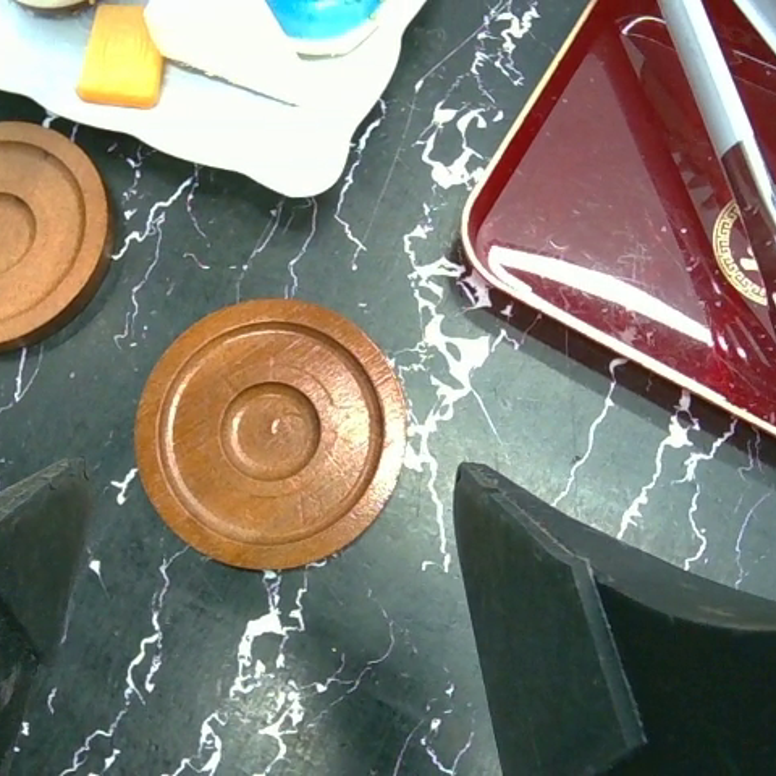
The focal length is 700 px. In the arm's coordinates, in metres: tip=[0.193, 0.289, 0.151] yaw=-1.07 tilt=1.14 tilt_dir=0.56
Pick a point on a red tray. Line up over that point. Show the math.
Red tray: pixel (618, 324)
Spot straight below the gripper: (322, 526)
Offset right in the picture ≈ 0.122 m
Offset up in the picture ≈ 0.081 m
Picture right, in the arm's axes = (cos(yaw), sin(yaw)) = (cos(-1.07), sin(-1.07)) = (0.480, -0.877)
Picture up, in the arm's axes = (-sin(yaw), cos(yaw)) = (0.877, 0.480)
Move = offset right × picture right + offset up × picture up = 0.122 × (0.480, -0.877) + 0.081 × (0.877, 0.480) = (0.130, -0.068) m
Goal = tip + move = (0.193, 0.289) + (0.130, -0.068) = (0.323, 0.221) m
Distance to move = √(0.130² + (-0.068)²) = 0.147 m
Lined up before moving (within 0.02 m)? 0.147 ≥ 0.02, so no
